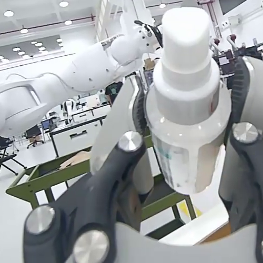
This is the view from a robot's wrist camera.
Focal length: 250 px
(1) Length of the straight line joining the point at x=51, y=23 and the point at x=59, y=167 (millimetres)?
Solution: 6843 millimetres or so.
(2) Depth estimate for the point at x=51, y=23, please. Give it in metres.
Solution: Around 7.228 metres.
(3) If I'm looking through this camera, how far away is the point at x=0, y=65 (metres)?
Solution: 7.146 metres from the camera.
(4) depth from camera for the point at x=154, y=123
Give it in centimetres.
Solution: Maybe 10.7 centimetres.
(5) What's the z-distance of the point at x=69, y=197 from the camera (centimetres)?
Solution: I'd estimate 8.9 centimetres.
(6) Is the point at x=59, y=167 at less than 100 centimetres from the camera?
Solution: nope
